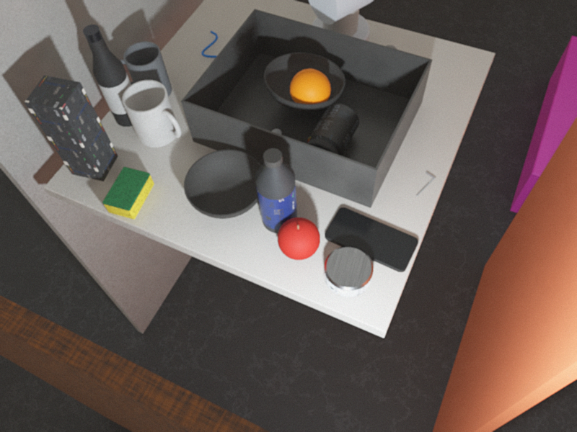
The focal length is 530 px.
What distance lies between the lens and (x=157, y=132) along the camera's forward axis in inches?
42.19

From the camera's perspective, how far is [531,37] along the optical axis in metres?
2.579

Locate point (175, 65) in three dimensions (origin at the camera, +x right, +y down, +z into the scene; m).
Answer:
(-0.265, -0.355, 1.236)

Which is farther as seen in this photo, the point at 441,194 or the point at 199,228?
the point at 441,194

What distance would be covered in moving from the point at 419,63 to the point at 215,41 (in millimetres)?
502

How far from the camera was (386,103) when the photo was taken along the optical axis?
1140 mm

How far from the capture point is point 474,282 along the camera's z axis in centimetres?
191.3

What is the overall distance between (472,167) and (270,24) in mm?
1323

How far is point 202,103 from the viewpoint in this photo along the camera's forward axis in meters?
1.078

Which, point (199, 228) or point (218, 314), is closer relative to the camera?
point (199, 228)

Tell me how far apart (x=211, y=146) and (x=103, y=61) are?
0.854 feet

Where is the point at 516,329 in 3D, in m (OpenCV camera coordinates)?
(0.450, 0.224, 1.036)

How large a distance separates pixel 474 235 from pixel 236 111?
1239 mm

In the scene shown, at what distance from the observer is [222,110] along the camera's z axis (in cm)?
115.0

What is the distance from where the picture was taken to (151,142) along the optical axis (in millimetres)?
1095

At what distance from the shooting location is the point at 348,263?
0.906 metres

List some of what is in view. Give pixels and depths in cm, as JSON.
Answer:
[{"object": "jar", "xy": [335, 129], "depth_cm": 101.3}, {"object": "box", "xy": [72, 127], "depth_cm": 92.6}, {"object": "sponge", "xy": [128, 193], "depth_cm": 100.1}, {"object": "mug", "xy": [154, 120], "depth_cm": 104.2}]

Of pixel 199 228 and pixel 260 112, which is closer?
pixel 199 228
